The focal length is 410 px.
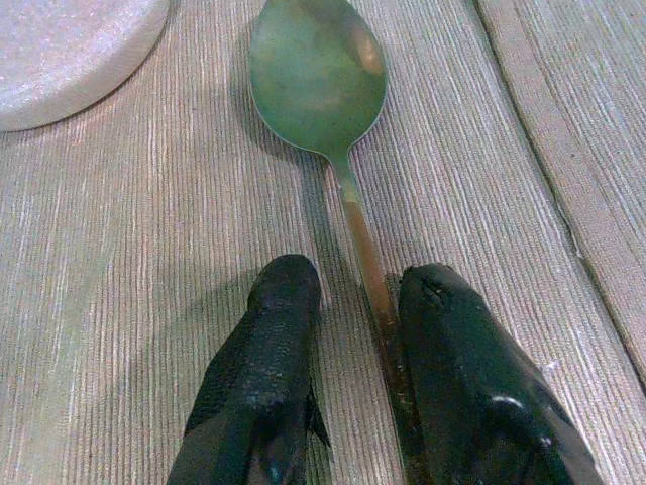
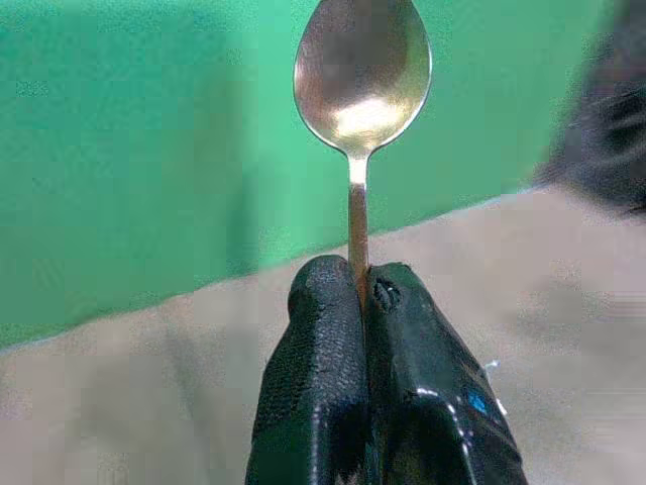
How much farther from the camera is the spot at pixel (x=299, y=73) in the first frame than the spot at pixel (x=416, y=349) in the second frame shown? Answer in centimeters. 6.1 cm
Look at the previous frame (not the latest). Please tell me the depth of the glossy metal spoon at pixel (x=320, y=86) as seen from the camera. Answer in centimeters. around 12.3 cm
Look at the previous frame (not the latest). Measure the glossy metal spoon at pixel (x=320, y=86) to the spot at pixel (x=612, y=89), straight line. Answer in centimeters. around 8.6 cm
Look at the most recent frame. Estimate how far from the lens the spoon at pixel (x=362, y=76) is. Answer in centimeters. around 11.7 cm
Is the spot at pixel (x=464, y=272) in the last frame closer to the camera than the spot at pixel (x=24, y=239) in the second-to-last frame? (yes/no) no
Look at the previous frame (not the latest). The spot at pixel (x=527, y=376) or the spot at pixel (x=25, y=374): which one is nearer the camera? the spot at pixel (x=527, y=376)
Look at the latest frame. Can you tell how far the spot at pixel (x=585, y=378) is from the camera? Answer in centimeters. around 26.1 cm
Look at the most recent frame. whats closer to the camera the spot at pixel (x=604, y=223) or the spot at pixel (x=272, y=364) the spot at pixel (x=272, y=364)
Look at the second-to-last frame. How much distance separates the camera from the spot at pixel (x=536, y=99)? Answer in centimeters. around 12.1 cm
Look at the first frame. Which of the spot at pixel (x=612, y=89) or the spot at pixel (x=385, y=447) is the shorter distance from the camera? the spot at pixel (x=385, y=447)
